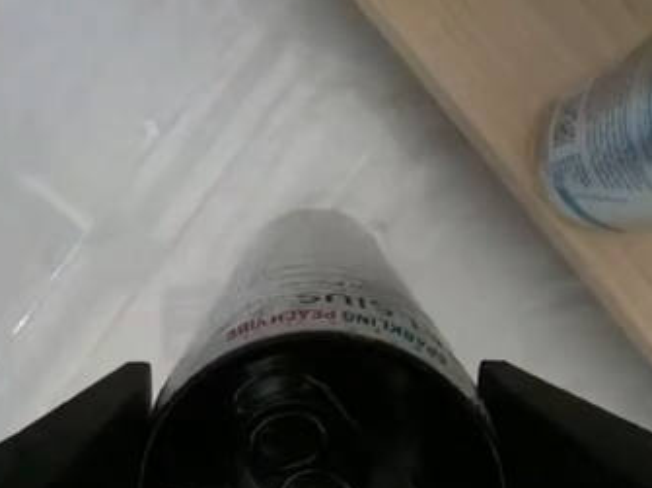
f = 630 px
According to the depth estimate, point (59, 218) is 24.8 centimeters from the camera.
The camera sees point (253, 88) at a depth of 25.6 centimeters.
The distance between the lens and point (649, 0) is 22.0 centimeters.
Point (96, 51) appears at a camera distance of 25.2 centimeters.
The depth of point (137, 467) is 9.0 centimeters.
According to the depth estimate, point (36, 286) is 24.7 centimeters from the camera.
